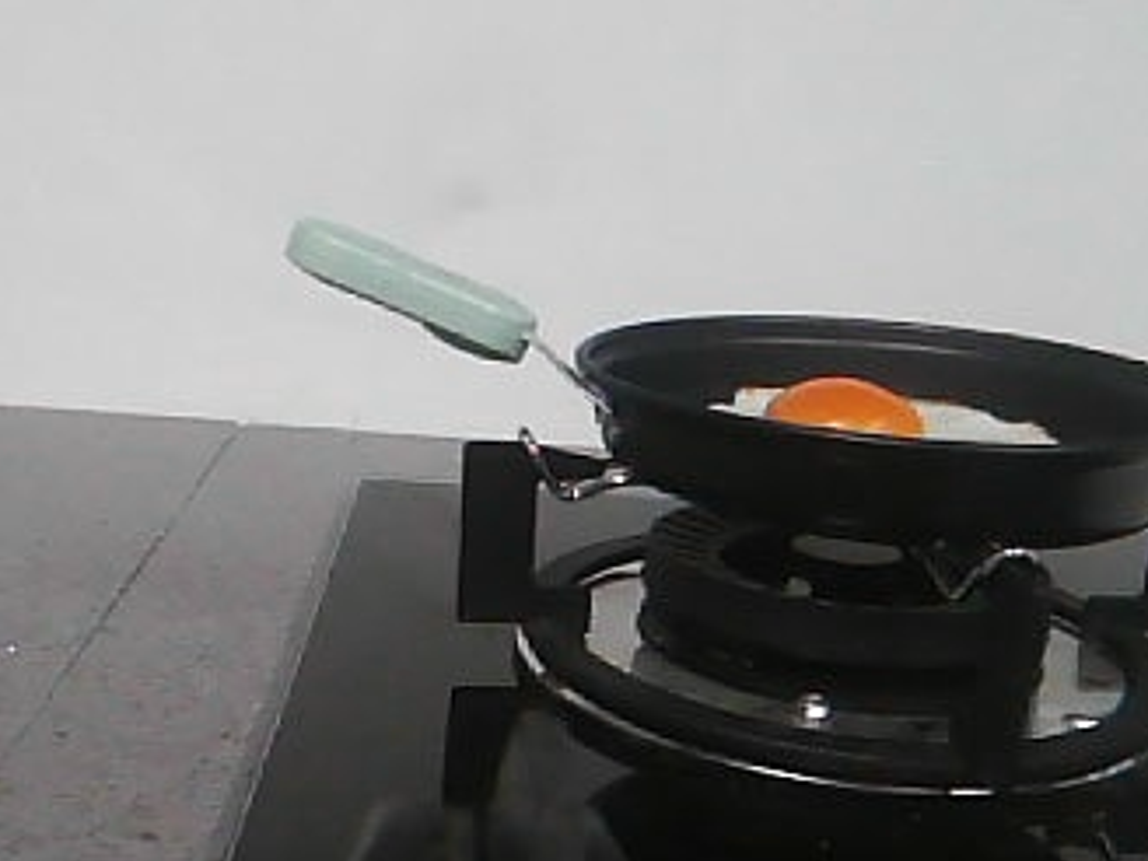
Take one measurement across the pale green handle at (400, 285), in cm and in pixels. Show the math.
Physical span ≈ 6.3 cm
Endpoints: (293, 238), (530, 342)
Span in the image = √((530 − 293)² + (342 − 238)²) = 259 px
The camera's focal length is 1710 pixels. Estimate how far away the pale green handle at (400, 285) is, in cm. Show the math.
Distance from the camera = focal length × physical span ÷ span in the image = 1710 × 6.3 ÷ 259 = 41.6 cm
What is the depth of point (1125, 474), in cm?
38.6
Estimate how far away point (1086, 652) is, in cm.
48.7
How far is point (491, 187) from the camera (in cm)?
71.8
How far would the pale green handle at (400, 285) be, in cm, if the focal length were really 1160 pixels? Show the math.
Distance from the camera = focal length × physical span ÷ span in the image = 1160 × 6.3 ÷ 259 = 28.2 cm
